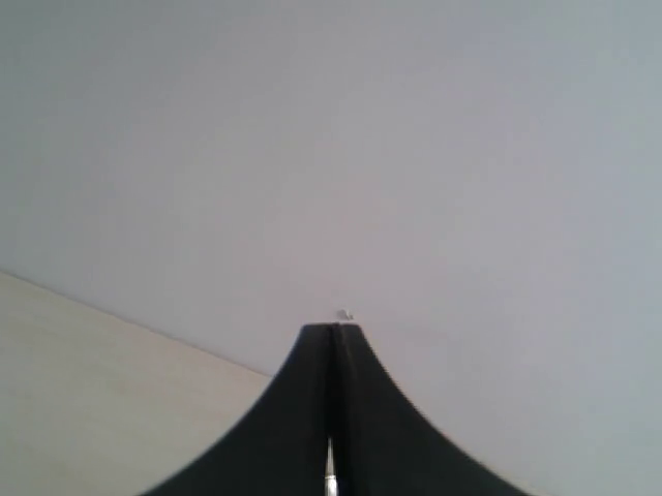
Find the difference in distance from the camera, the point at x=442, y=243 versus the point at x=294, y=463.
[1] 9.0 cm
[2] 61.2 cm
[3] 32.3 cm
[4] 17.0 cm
2
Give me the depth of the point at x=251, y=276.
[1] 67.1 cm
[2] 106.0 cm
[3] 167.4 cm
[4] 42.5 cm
1
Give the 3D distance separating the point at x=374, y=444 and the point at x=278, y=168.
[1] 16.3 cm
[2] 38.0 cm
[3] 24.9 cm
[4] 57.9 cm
4
